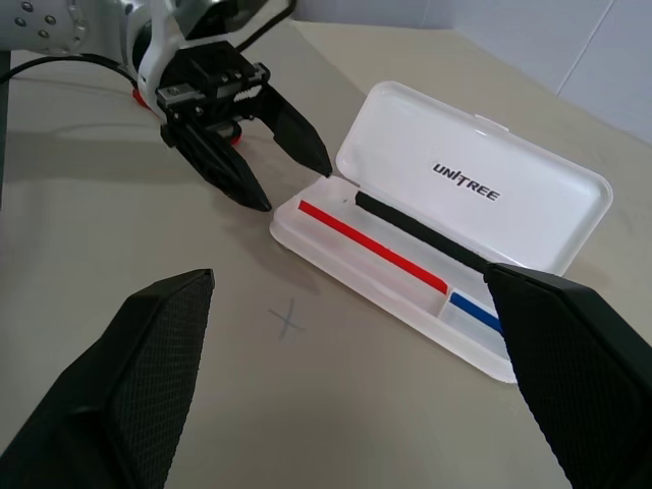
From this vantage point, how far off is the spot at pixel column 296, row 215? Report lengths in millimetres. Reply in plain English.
The distance from the camera to the spot at pixel column 296, row 215 is 307 mm.
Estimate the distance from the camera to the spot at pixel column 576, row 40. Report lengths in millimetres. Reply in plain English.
The spot at pixel column 576, row 40 sits 629 mm from the camera.
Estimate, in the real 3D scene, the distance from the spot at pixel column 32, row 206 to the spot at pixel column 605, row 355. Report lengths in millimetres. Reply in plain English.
Measured in 3D, the distance from the spot at pixel column 32, row 206 to the spot at pixel column 605, row 355 is 332 mm.
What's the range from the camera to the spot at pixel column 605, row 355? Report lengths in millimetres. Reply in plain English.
From the lens, the spot at pixel column 605, row 355 is about 62 mm away.
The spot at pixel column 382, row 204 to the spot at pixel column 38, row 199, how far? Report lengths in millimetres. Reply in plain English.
The Euclidean distance from the spot at pixel column 382, row 204 to the spot at pixel column 38, row 199 measures 258 mm.
